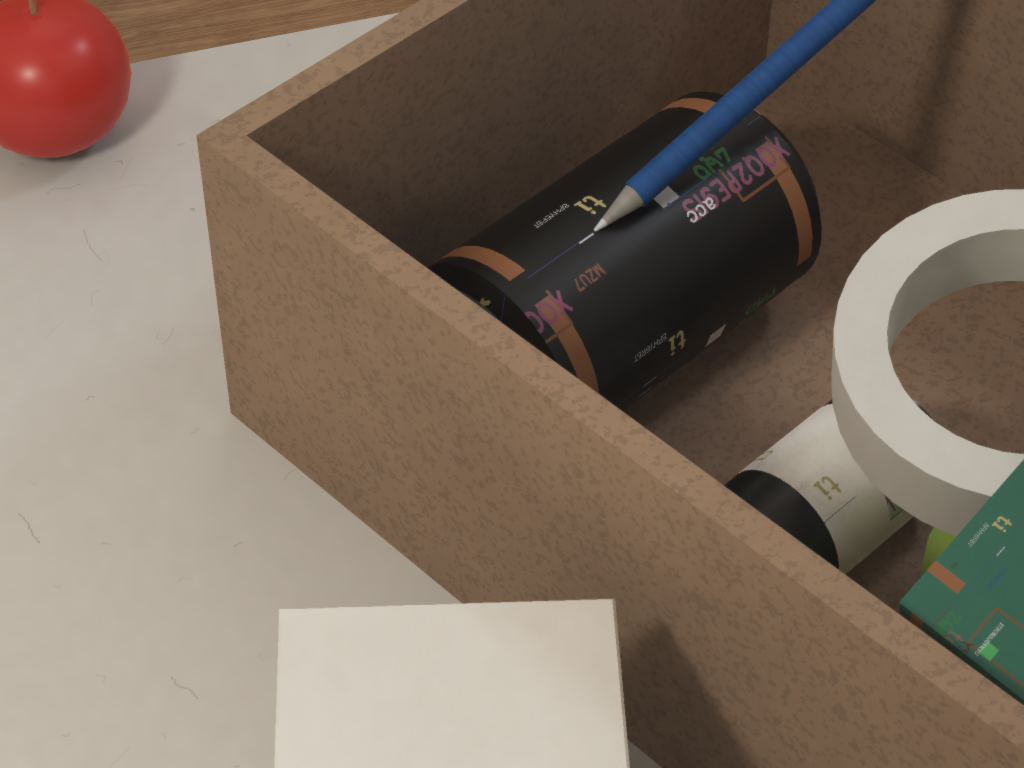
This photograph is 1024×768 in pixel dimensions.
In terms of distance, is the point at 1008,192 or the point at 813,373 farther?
the point at 813,373

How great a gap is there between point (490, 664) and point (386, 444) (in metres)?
0.117

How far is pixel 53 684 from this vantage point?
2.350 ft

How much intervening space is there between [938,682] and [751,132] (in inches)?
9.93

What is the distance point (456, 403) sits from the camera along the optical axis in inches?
26.43

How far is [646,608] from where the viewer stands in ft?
2.145

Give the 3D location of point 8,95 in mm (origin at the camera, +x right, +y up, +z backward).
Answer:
(-173, 99, -835)

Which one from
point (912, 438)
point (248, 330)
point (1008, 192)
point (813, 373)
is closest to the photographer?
point (912, 438)

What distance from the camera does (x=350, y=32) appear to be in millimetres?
921

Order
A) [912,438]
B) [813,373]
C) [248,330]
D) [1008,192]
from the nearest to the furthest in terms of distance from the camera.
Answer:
[912,438] → [1008,192] → [248,330] → [813,373]

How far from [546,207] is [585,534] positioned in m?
0.134

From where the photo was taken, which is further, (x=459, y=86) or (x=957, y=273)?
(x=459, y=86)

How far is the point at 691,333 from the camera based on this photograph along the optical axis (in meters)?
0.757

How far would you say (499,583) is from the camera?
71.1cm

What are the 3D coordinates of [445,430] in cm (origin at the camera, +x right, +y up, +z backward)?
(-1.9, -1.3, -68.5)

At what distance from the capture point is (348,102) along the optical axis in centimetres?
72.8

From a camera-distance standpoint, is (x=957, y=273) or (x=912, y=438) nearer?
(x=912, y=438)

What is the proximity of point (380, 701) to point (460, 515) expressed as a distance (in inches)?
4.17

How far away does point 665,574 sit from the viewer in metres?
0.636

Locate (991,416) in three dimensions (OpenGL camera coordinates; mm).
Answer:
(155, -10, -785)

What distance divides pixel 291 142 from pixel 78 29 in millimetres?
157

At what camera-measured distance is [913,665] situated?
574 millimetres

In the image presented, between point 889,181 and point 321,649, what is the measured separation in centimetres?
33.2
